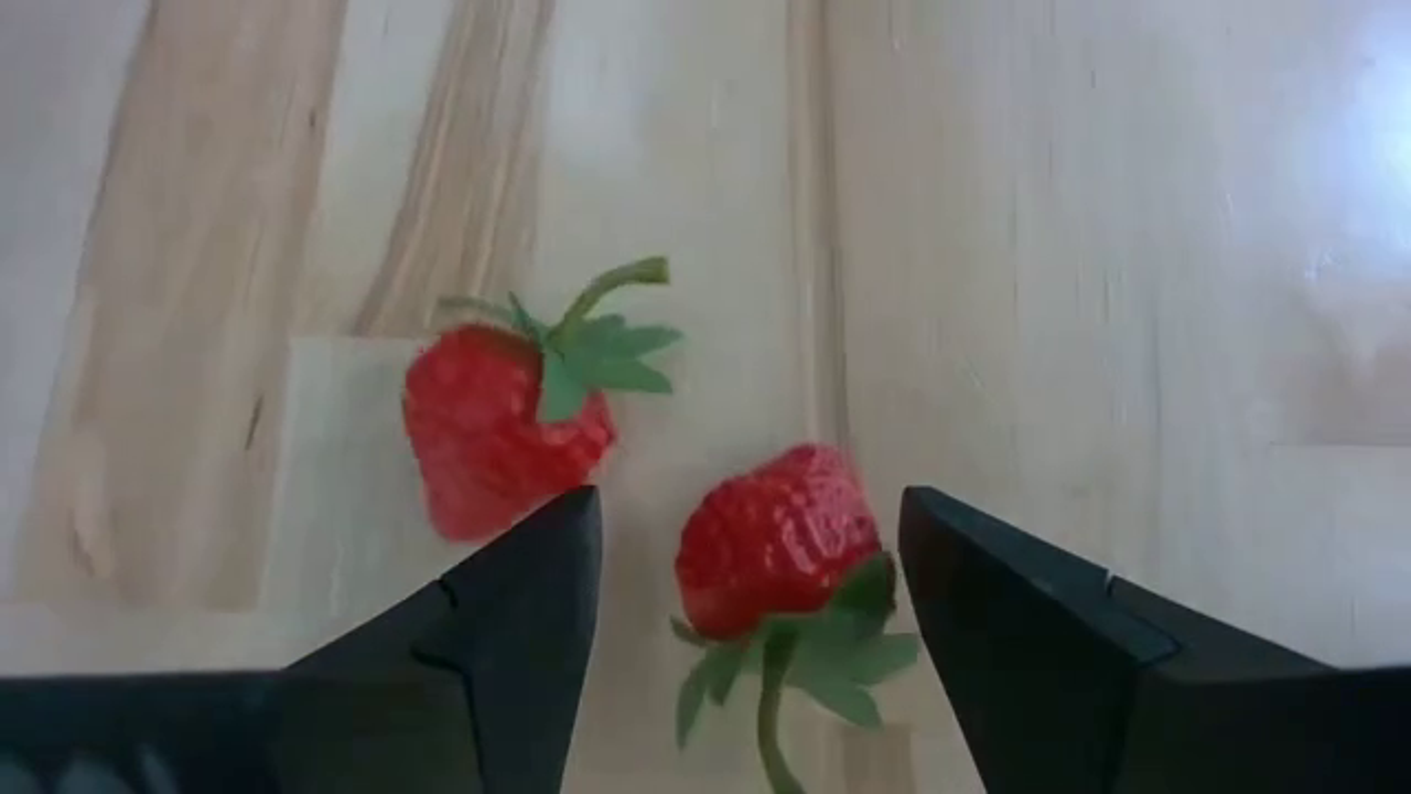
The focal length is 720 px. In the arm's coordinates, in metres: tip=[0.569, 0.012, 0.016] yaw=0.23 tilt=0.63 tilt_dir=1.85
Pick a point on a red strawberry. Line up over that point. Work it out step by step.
Red strawberry: at (781, 528)
Spot straight below the gripper: (774, 520)
Error right in the picture ≈ 0.001 m
Error up in the picture ≈ -0.001 m
Picture right, in the arm's axes = (cos(yaw), sin(yaw)) = (cos(0.23), sin(0.23)) = (0.974, 0.228)
Picture up, in the arm's axes = (-sin(yaw), cos(yaw)) = (-0.228, 0.974)
Move = error right × picture right + error up × picture up = 0.001 × (0.974, 0.228) + (-0.001) × (-0.228, 0.974) = (0.001, -0.001) m
Target = tip + move = (0.569, 0.012) + (0.001, -0.001) = (0.570, 0.011) m
Length of the move = √(0.001² + (-0.001)²) = 0.001 m
Lined up before the move (within 0.02 m)? 0.001 < 0.02, so yes
